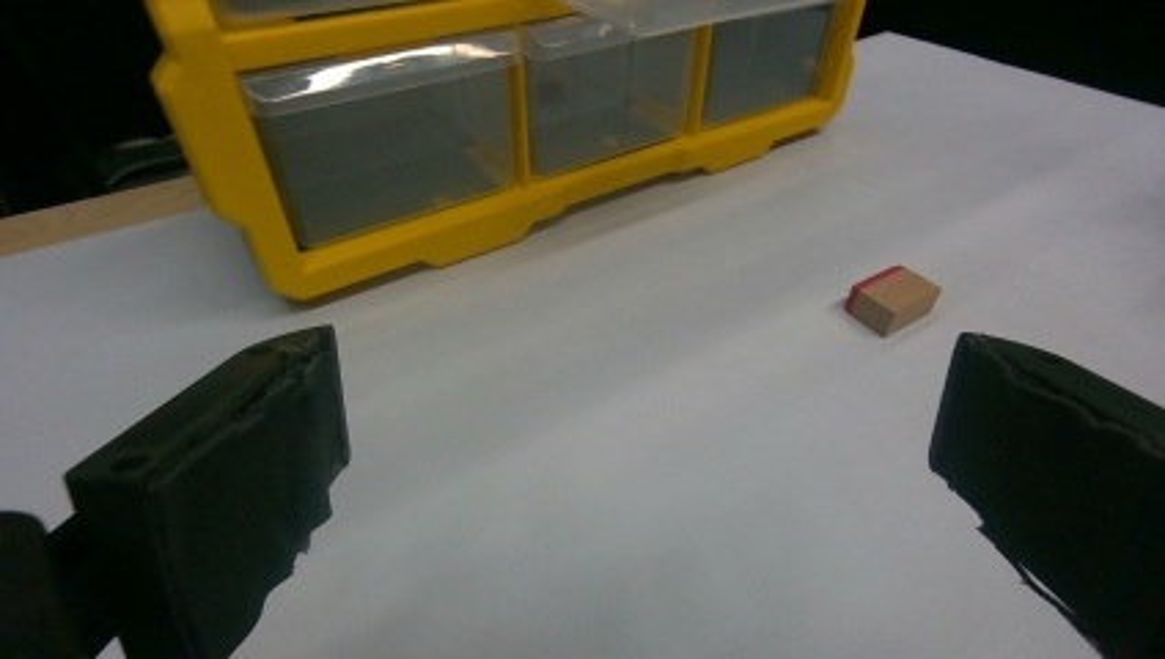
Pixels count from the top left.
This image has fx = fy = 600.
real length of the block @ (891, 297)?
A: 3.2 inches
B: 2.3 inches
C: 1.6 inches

C

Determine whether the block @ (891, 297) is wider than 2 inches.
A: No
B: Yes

A

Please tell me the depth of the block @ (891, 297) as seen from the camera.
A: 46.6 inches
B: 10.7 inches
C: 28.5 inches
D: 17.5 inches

B

